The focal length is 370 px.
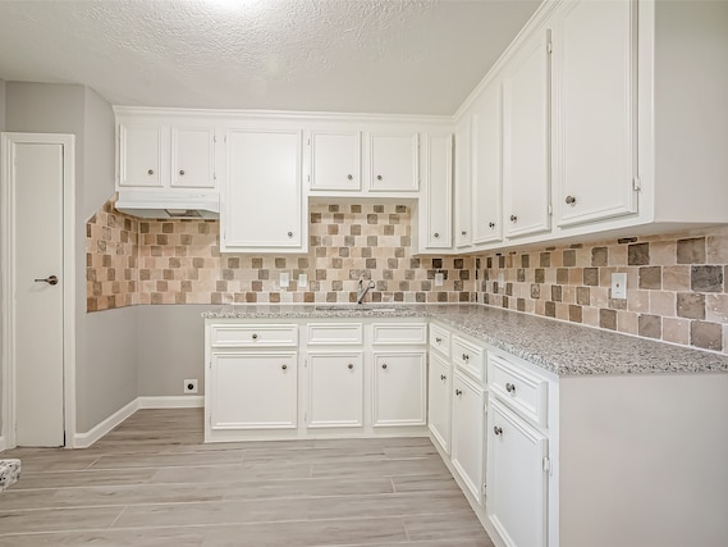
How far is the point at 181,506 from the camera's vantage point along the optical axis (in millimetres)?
1801

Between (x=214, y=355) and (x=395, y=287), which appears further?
(x=395, y=287)

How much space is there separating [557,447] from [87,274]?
2790 mm

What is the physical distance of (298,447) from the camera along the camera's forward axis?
2.43 meters

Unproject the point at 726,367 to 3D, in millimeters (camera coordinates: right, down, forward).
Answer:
(1090, 282, 1153)

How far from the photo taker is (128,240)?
287 cm

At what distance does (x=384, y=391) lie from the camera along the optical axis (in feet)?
8.57

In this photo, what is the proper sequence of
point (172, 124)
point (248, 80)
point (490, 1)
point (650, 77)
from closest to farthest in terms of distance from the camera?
point (650, 77)
point (490, 1)
point (248, 80)
point (172, 124)

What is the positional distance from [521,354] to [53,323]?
110 inches

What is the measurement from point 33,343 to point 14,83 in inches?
67.1

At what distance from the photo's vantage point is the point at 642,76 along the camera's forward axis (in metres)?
1.19

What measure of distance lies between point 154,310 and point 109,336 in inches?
17.7

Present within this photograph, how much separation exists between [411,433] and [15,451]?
103 inches

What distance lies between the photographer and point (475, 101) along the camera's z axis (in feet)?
8.13

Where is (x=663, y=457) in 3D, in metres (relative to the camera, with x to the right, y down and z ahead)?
(0.91, 0.56, 1.15)

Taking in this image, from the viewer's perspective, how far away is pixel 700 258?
1.35m

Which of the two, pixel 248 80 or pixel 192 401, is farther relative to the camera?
pixel 192 401

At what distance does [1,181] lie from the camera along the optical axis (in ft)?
7.36

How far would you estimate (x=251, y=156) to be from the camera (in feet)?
8.89

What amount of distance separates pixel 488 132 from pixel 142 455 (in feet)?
9.75

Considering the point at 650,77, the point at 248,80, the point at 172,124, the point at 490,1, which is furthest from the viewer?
the point at 172,124

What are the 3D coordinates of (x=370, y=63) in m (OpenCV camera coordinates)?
(0.03, -1.20, 2.09)

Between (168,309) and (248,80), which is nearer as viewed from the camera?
(248,80)
